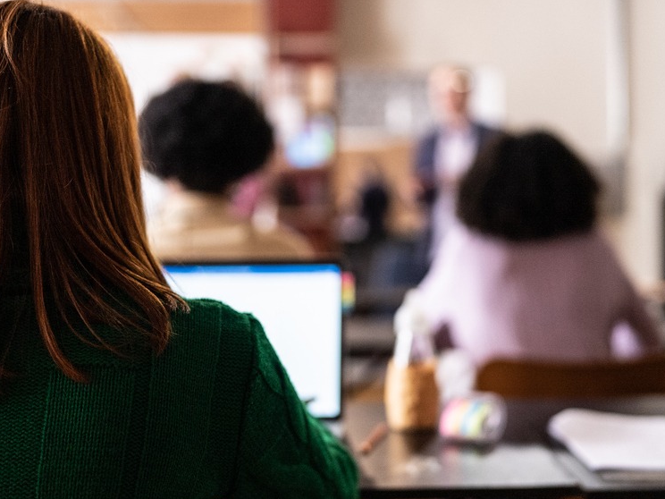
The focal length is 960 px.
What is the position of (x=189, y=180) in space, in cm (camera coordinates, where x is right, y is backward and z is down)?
(-34, -235, -17)

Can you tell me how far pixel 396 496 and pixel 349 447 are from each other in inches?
9.3

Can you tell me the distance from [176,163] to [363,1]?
4612mm

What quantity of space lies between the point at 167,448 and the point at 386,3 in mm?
6038

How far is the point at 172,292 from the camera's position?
3.23ft

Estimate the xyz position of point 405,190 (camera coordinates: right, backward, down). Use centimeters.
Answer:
(67, -886, -54)

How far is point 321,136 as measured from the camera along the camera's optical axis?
647 centimetres

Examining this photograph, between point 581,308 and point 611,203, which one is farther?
point 611,203

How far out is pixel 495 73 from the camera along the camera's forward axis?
675 cm

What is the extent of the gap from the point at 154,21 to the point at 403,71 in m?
2.81

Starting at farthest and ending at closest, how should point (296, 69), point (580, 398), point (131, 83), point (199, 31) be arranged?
point (199, 31)
point (296, 69)
point (580, 398)
point (131, 83)

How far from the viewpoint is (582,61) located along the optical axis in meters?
6.66

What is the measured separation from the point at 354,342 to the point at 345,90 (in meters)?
5.21

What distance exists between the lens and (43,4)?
1.02m

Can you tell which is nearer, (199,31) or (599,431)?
(599,431)

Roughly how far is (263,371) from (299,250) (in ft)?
4.77

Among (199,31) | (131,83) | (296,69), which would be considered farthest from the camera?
(199,31)

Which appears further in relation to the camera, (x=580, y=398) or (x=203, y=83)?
(x=203, y=83)

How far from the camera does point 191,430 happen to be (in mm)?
972

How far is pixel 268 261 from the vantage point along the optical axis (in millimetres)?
1711

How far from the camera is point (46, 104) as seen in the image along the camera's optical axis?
97 centimetres

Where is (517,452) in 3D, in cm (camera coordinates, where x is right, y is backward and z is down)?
(32, -164, 35)

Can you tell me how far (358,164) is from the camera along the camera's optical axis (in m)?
8.96
